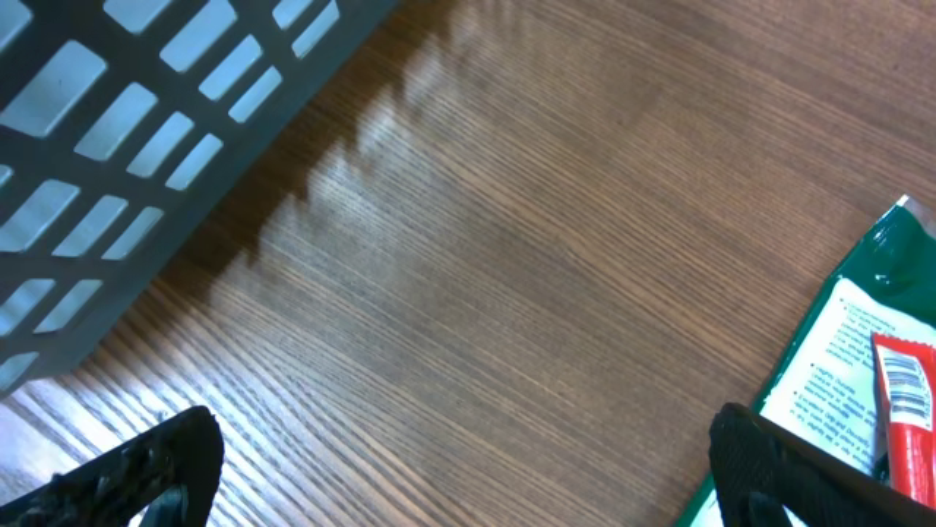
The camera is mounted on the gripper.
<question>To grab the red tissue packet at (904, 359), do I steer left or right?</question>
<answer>right</answer>
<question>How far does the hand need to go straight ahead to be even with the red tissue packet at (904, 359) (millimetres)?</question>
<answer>92 mm</answer>
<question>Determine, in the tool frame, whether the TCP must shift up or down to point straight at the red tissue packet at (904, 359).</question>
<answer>down</answer>
